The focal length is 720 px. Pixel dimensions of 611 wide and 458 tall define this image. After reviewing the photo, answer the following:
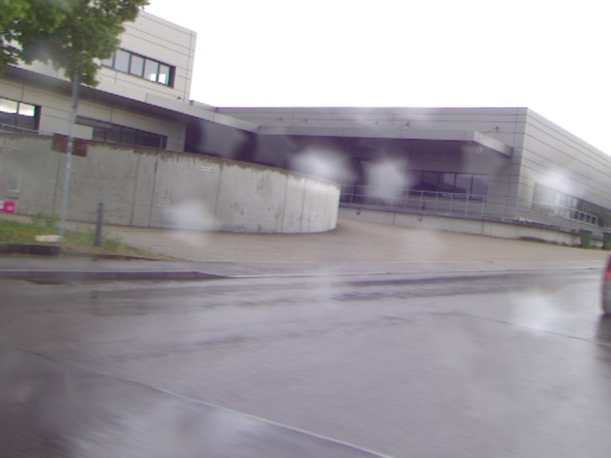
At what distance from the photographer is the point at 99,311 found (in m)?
8.65

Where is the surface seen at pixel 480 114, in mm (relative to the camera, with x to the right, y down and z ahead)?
(10205, -6413, 41042)

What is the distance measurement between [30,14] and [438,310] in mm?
8821

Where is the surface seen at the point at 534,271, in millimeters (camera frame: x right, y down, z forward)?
(6928, 1223, 21088)

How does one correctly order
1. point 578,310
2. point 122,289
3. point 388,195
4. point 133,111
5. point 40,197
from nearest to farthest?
point 122,289, point 578,310, point 40,197, point 133,111, point 388,195

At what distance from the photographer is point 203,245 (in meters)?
18.4

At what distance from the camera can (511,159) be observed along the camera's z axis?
130 ft

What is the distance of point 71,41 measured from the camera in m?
15.9

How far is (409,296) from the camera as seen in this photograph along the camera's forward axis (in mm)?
12128

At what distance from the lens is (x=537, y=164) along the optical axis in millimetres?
40664

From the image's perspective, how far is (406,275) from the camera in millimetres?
16044

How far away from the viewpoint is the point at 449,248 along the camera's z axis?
2606cm

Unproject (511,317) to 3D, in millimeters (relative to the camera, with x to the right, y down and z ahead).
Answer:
(3223, 1328, 10934)

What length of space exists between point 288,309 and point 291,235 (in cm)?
1433

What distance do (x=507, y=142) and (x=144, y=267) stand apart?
31.4 m

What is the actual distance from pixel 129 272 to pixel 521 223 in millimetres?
28534

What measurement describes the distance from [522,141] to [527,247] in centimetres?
875

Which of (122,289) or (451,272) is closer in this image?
(122,289)

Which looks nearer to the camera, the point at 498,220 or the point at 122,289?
the point at 122,289

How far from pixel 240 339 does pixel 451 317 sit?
3916 millimetres

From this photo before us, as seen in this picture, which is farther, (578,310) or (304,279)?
(304,279)

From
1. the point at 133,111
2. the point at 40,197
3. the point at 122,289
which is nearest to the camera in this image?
the point at 122,289

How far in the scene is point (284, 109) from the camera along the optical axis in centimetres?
5062
